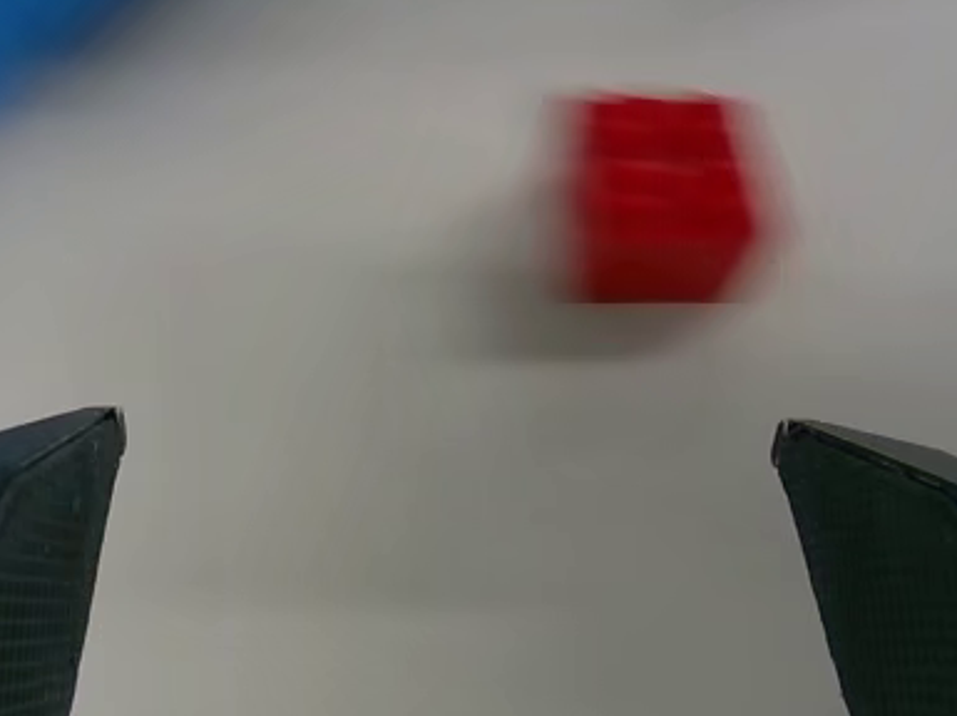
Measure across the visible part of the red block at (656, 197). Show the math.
Real size ≈ 3.2 cm
Edges: (565, 197), (764, 197)
Apparent size = 764 - 565 = 199 px
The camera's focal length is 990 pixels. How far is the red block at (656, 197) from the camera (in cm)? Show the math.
Depth = focal length × real size / apparent size = 990 × 3.2 / 199 = 15.9 cm
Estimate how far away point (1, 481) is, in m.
0.073
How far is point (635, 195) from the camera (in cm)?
16.1
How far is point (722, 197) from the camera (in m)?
0.159
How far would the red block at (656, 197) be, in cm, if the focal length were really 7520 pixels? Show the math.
Depth = focal length × real size / apparent size = 7520 × 3.2 / 199 = 120.9 cm
